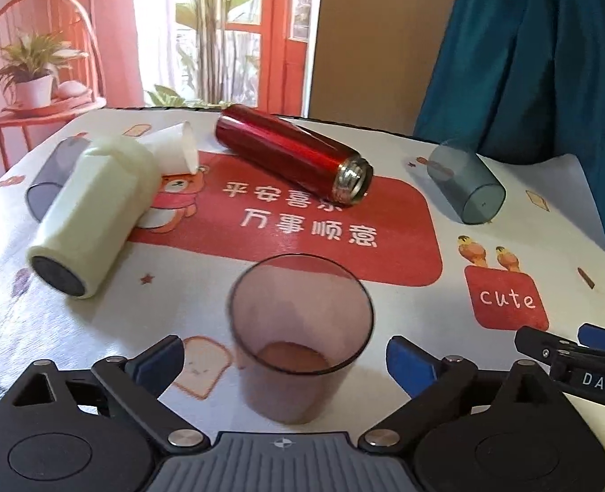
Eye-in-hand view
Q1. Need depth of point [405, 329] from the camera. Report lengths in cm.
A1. 25.6 centimeters

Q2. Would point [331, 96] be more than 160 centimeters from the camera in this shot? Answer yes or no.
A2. no

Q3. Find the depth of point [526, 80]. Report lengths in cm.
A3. 37.8 centimeters

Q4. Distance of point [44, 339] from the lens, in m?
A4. 0.204 meters

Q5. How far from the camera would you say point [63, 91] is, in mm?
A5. 623 millimeters

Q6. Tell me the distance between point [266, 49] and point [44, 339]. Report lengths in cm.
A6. 67.5 centimeters

